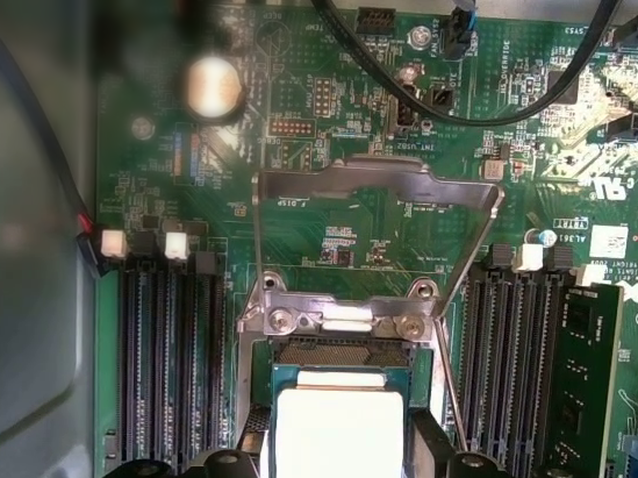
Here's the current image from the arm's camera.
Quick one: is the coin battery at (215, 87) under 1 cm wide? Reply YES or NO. NO
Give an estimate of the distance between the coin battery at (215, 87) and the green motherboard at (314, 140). The coin battery at (215, 87) and the green motherboard at (314, 140) are 3.8 cm apart.
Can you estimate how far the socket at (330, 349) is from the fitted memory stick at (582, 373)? The distance from the fitted memory stick at (582, 373) to the socket at (330, 349) is 8.3 cm.
